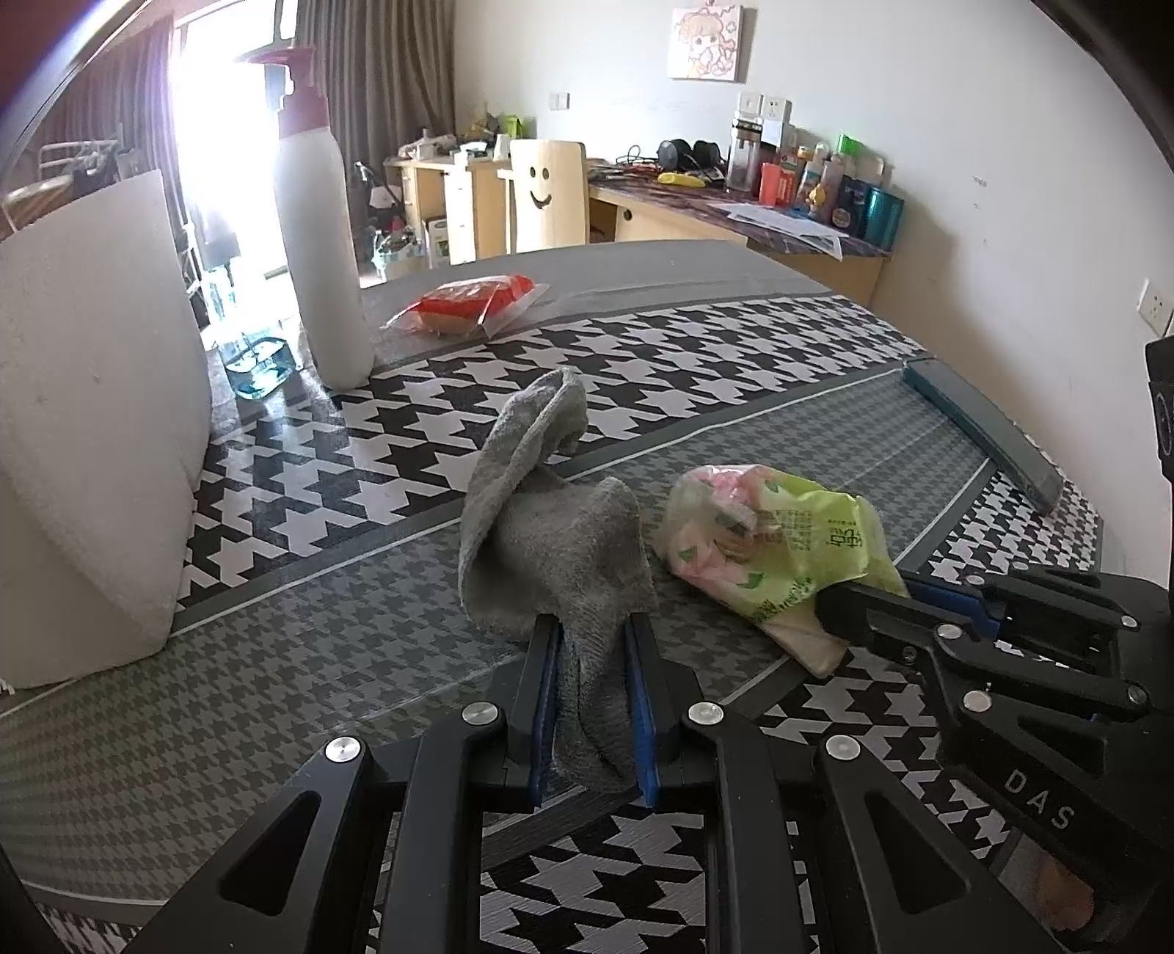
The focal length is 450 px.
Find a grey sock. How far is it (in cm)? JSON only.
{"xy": [547, 529], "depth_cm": 12.3}
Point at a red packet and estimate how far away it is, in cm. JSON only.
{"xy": [467, 301], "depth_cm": 24.8}
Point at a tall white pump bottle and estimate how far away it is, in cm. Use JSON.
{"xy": [320, 228], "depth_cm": 15.3}
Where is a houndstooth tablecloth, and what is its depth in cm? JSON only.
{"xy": [734, 346], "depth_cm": 27.4}
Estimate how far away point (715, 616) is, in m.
0.144
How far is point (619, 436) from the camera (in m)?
0.202
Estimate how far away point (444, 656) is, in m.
0.129
